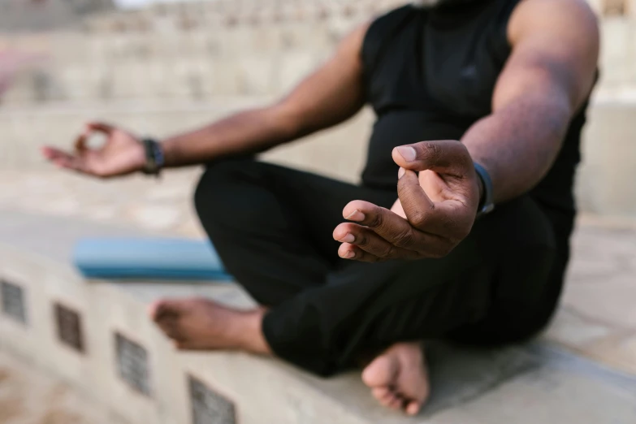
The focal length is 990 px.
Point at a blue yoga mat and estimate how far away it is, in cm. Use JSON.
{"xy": [148, 259], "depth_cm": 242.1}
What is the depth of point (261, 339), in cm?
190.8
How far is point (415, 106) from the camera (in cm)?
193.5
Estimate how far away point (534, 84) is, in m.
1.62
